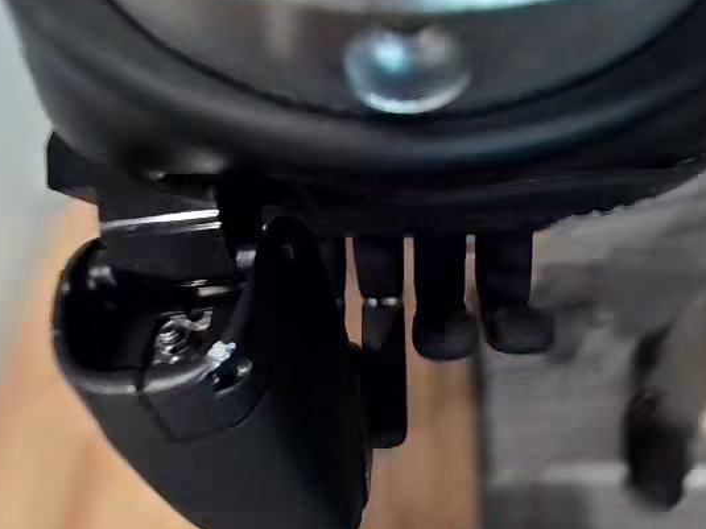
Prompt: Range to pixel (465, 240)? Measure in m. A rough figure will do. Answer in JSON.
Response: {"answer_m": 0.13}

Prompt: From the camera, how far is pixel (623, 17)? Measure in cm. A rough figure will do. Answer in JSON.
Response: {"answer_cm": 4}

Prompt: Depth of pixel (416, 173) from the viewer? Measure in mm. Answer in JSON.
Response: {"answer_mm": 55}

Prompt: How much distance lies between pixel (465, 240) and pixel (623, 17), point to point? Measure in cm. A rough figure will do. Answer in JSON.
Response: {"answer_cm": 8}

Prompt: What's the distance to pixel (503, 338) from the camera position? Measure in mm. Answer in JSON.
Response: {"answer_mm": 132}

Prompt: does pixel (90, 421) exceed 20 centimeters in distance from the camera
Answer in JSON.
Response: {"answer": true}

